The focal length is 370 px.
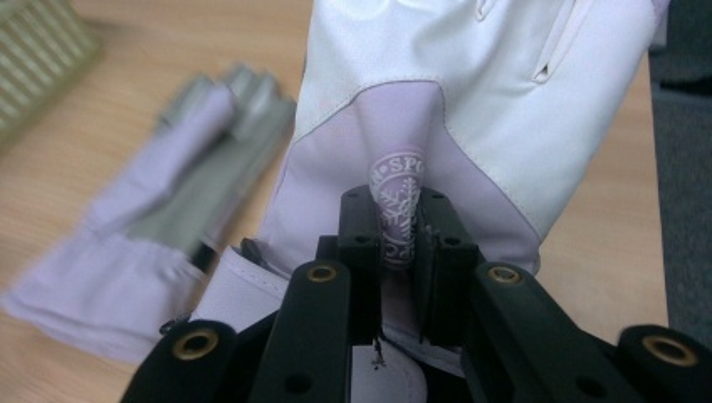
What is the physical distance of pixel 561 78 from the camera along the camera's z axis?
0.103 meters

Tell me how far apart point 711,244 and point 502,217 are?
3.563ft

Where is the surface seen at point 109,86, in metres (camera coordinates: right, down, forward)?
(-0.256, -0.119, 0.377)

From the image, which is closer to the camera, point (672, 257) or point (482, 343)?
point (482, 343)

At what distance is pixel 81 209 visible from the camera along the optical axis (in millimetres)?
293

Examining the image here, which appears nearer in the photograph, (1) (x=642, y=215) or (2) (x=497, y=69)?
(2) (x=497, y=69)

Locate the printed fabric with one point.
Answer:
[400, 227]

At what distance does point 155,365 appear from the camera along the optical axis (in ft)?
0.166

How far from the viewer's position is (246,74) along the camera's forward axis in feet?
1.084

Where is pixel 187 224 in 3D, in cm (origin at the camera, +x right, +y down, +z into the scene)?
(-10.9, 1.5, 23.7)

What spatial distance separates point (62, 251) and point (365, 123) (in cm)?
24.6

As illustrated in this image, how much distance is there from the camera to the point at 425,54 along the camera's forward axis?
9.8 centimetres

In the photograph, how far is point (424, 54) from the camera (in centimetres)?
9.8

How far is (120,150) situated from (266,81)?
5.73 inches

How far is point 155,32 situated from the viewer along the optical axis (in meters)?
0.422

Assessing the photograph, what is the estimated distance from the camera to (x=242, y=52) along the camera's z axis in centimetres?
38.2

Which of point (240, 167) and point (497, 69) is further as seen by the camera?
point (240, 167)
